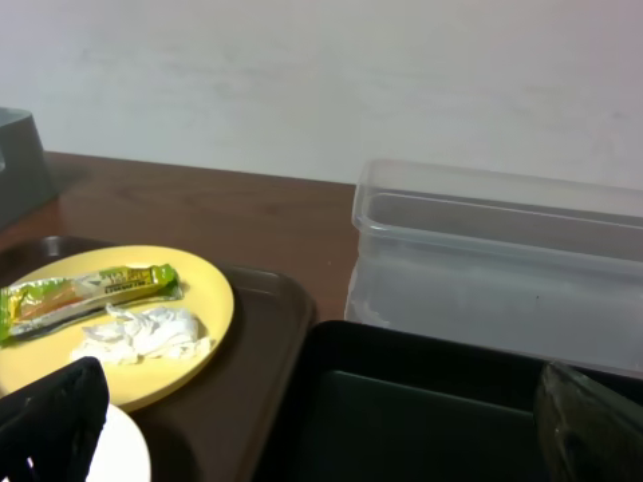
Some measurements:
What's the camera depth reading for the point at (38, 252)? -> Roughly 16.4 inches
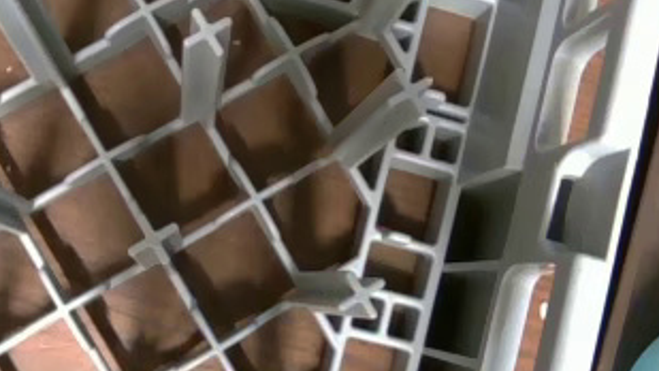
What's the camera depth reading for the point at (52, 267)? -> Roughly 9.5 inches
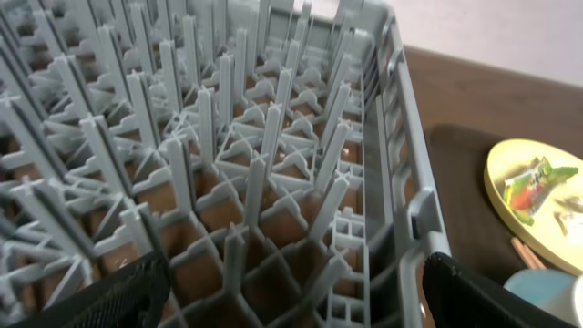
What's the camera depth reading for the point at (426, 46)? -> Roughly 22.1 inches
